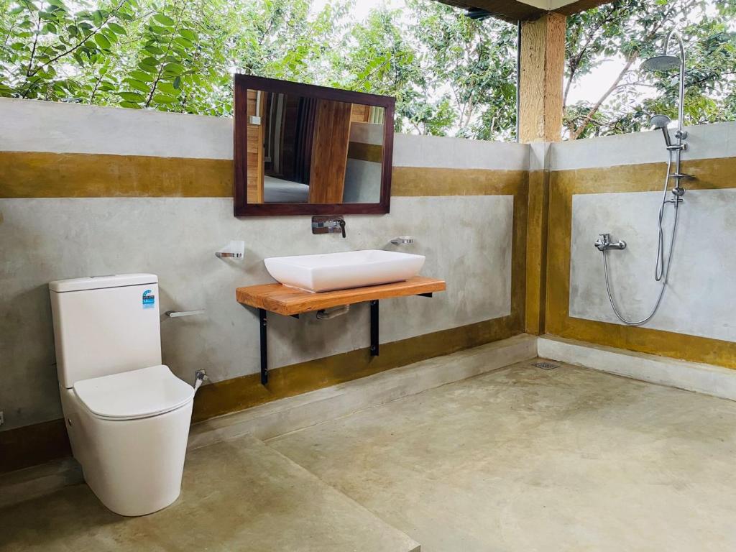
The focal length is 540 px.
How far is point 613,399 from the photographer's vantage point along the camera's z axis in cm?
332

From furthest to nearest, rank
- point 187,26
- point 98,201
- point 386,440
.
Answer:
point 187,26, point 386,440, point 98,201

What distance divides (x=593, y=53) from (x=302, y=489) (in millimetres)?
5011

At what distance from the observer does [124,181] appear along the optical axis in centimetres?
235

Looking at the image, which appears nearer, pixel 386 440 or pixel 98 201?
pixel 98 201

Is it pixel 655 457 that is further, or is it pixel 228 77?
pixel 228 77

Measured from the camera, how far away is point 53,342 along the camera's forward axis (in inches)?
88.0

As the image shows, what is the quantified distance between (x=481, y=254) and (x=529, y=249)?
0.53 m

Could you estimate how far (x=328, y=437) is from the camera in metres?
2.83

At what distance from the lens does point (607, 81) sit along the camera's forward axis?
17.4 ft

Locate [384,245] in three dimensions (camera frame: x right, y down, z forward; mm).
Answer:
(106, -192, 3395)

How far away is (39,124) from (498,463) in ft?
7.99

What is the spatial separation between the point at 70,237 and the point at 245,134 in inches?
35.9

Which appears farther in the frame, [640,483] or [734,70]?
[734,70]

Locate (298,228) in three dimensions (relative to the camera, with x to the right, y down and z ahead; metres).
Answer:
(-0.38, -0.26, 2.98)

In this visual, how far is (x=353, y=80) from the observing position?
512 cm

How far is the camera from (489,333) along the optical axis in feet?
13.5

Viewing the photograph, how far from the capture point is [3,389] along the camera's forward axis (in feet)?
7.03

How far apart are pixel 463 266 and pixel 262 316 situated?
1.66m

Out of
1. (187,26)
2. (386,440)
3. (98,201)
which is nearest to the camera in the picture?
(98,201)

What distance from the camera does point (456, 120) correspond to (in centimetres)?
518

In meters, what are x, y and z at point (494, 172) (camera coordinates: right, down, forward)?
(0.94, -0.77, 4.01)

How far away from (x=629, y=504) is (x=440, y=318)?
72.4 inches
